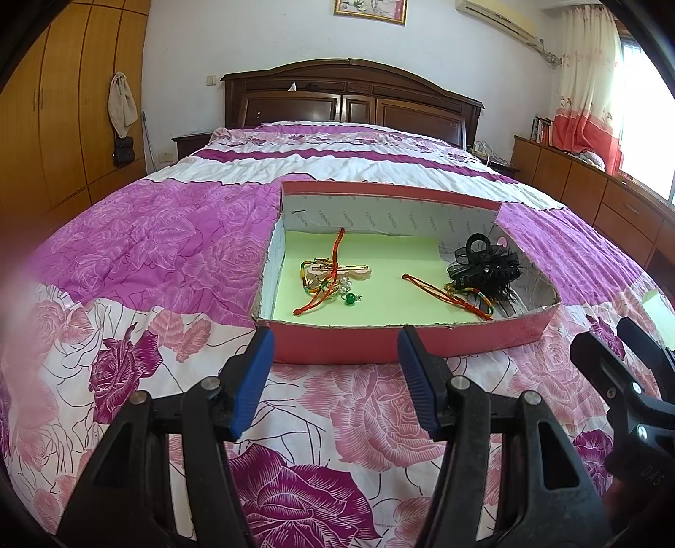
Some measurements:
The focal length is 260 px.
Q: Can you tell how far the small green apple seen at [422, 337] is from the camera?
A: I can't see the small green apple here.
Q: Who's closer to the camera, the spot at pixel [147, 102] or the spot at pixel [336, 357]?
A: The spot at pixel [336, 357].
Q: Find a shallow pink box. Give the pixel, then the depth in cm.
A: [380, 339], 16.1 cm
